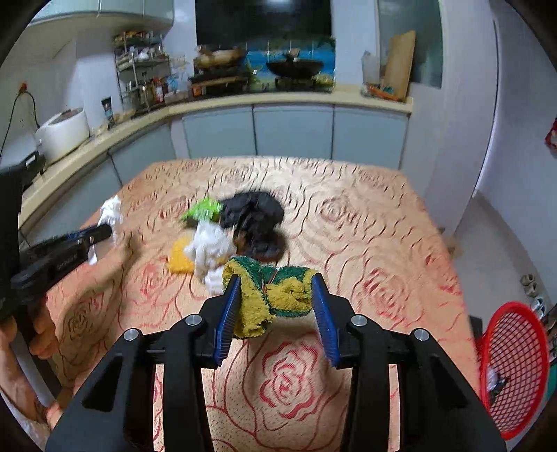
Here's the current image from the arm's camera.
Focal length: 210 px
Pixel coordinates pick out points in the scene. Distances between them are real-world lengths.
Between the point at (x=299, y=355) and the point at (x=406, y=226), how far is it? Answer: about 0.231 m
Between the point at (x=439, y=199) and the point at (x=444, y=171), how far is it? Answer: about 0.146 m
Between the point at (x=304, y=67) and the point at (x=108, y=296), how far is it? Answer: about 1.157 m
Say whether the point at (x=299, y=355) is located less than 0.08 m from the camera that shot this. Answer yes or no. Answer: no
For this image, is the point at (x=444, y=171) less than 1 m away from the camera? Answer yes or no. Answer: yes
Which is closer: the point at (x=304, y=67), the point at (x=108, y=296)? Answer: the point at (x=108, y=296)
